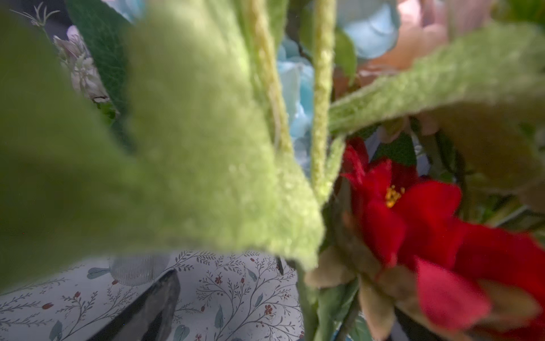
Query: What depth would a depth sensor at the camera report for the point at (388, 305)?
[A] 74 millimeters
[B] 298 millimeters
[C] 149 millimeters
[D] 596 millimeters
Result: [A]
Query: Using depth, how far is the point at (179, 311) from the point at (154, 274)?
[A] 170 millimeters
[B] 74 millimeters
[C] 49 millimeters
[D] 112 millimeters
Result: [B]
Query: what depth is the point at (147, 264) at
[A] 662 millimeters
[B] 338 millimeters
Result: [B]
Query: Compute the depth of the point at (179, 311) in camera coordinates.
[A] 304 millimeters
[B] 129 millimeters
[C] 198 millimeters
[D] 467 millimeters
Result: [A]
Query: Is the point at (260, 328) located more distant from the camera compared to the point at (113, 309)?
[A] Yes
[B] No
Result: [A]
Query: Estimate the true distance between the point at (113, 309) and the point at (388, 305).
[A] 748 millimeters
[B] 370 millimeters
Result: [B]
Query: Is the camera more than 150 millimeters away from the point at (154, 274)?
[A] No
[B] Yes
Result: [B]
